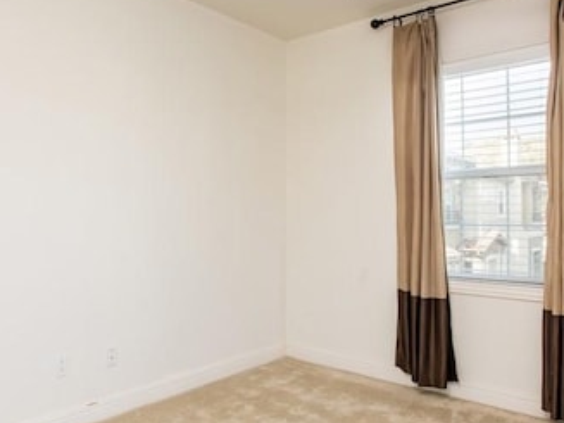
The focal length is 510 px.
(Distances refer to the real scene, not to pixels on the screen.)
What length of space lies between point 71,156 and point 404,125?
2137 mm

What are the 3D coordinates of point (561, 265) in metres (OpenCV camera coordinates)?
(1.55, 0.29, 2.81)

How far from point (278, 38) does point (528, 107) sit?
6.88 ft

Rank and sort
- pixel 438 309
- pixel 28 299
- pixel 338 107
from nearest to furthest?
pixel 28 299, pixel 438 309, pixel 338 107

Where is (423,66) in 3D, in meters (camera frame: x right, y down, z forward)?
(0.95, -0.98, 3.41)

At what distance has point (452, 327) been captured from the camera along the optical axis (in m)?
3.38

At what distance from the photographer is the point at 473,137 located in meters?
3.39

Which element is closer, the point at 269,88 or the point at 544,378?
the point at 544,378

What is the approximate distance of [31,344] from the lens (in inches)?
107

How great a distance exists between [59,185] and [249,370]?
2017 mm

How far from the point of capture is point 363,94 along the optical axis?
386cm

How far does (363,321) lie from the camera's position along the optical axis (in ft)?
12.7

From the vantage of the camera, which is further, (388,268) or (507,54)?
(388,268)

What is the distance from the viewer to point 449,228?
3484 mm

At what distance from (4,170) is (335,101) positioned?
95.6 inches

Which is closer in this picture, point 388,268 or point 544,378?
point 544,378

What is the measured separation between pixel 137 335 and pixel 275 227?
1.51 metres

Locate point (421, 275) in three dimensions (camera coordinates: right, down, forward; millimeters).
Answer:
(929, 422, 3379)

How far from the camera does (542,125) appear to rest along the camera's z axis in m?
3.12

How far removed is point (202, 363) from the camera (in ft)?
11.9

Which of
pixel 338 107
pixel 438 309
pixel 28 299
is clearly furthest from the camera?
pixel 338 107

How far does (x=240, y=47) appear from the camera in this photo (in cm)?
396

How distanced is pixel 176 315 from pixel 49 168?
1288 millimetres
